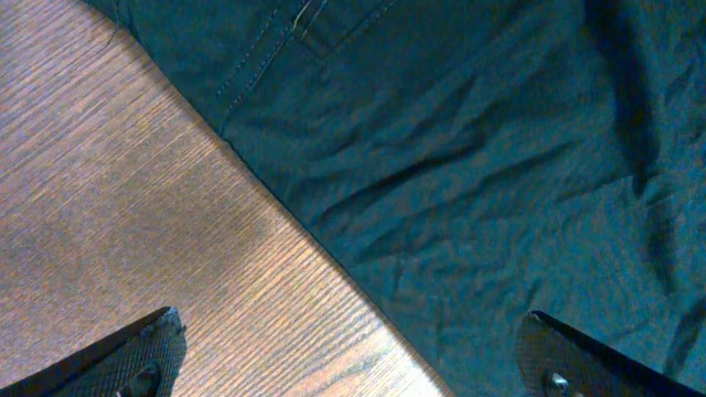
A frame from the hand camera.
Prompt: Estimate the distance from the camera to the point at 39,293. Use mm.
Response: Roughly 164 millimeters.

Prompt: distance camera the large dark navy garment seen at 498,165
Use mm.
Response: It's 207 millimeters away.

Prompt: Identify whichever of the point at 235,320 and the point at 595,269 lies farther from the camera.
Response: The more distant is the point at 595,269.

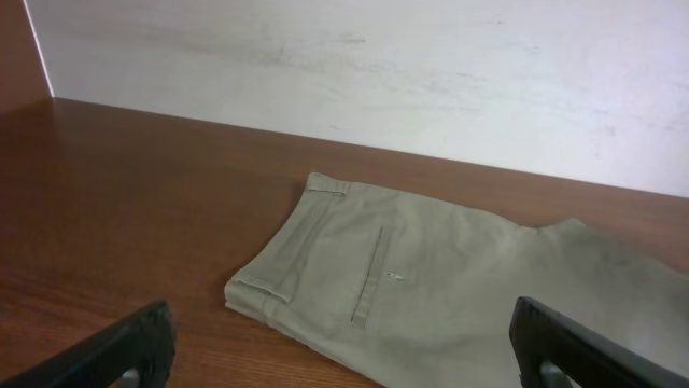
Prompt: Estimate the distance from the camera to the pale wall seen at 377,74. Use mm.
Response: Roughly 570 millimeters.

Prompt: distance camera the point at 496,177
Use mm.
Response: It's 596 millimeters away.

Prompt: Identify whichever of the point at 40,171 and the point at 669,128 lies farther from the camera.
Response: The more distant is the point at 669,128.

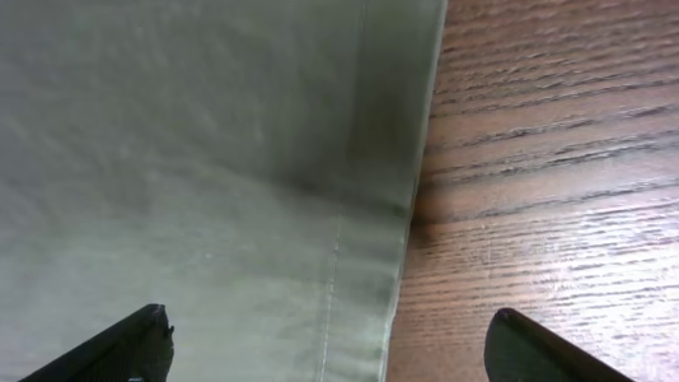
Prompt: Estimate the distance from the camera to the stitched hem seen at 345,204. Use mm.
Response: Roughly 118 millimeters.

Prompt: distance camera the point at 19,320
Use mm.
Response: It's 150 millimeters away.

